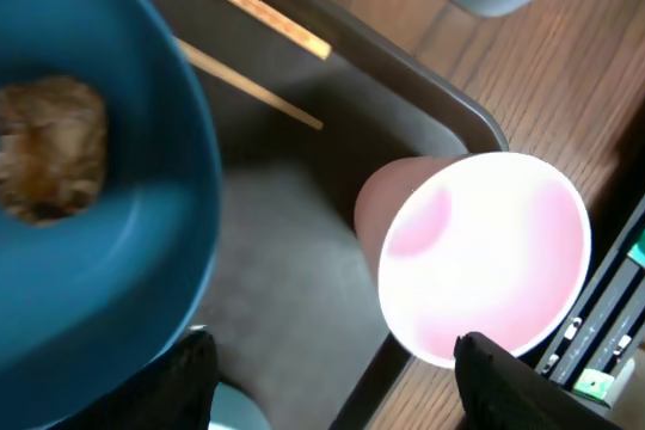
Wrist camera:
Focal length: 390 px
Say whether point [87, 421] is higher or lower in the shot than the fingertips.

Lower.

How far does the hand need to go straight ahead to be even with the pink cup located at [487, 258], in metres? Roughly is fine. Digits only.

0.07

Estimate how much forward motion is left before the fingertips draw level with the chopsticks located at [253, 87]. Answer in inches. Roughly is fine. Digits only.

5

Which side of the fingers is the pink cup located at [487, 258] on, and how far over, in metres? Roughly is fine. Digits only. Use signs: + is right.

+0.07

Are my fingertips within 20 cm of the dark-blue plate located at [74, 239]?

Yep.

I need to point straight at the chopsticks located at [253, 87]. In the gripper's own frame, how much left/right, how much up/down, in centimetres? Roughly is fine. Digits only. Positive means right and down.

-4, -5

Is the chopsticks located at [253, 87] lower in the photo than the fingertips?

Nope.

